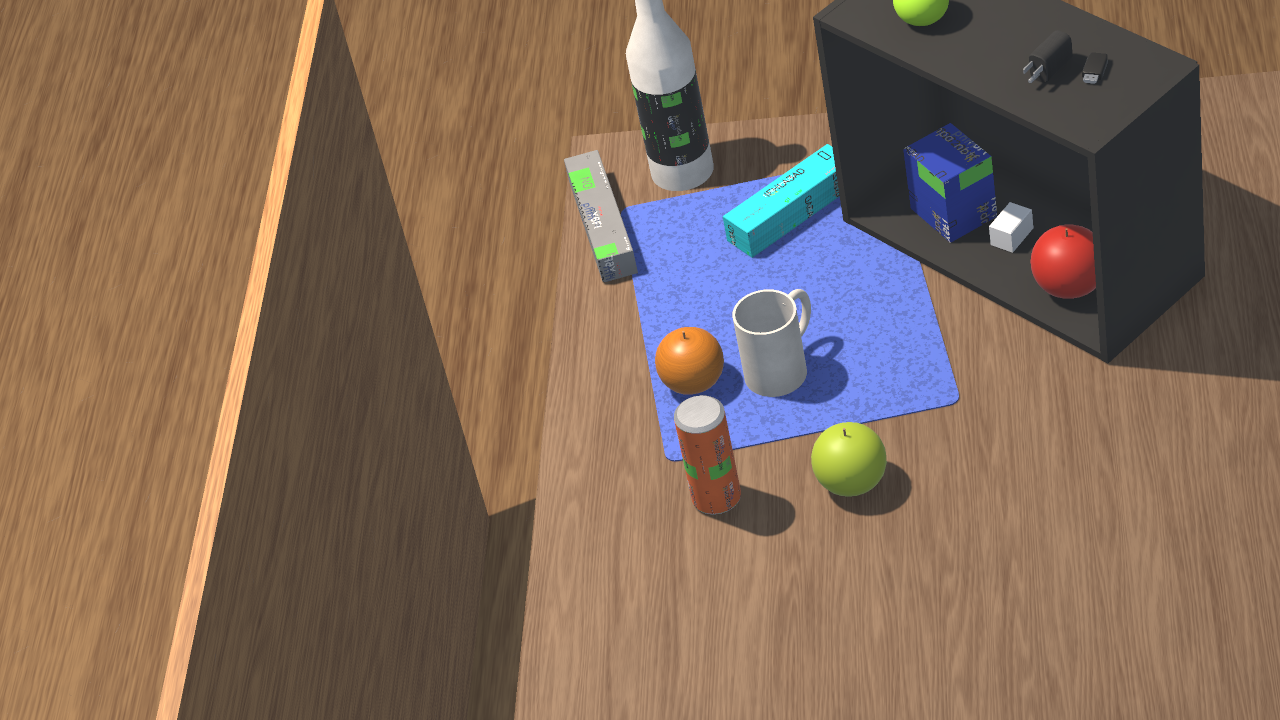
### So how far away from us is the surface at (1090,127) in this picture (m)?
About 2.84 m

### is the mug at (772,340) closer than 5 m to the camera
Yes

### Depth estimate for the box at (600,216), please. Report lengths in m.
About 3.27 m

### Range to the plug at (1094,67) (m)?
About 2.89 m

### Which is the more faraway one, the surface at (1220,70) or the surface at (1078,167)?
The surface at (1220,70)

